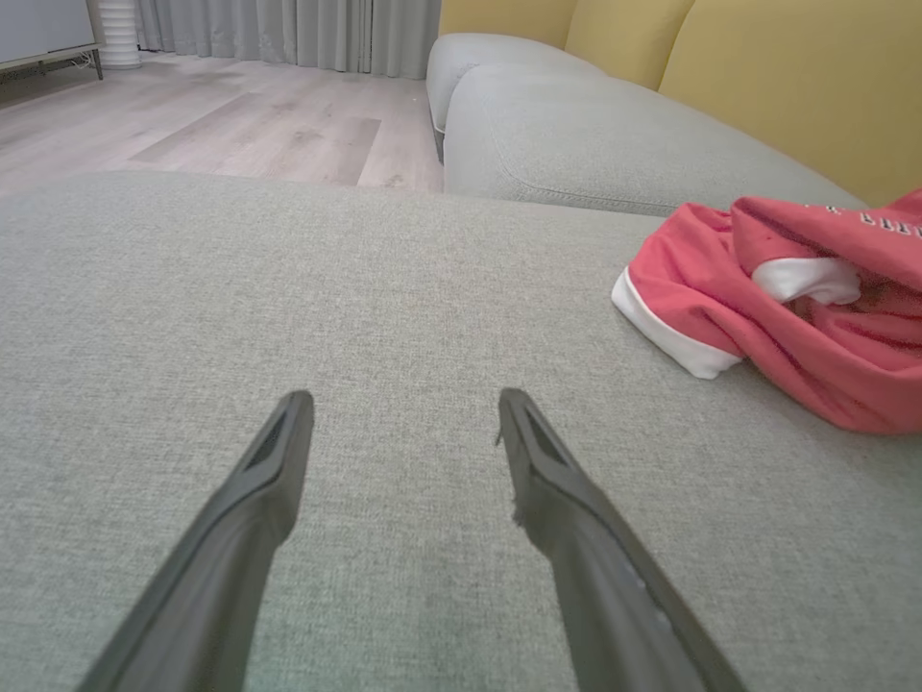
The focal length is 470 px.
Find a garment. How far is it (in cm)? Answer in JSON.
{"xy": [844, 337], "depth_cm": 17.7}
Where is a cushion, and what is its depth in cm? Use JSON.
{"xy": [77, 337], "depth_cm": 19.4}
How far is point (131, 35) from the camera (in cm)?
251.4
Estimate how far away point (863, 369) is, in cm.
16.2
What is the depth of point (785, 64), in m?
0.885
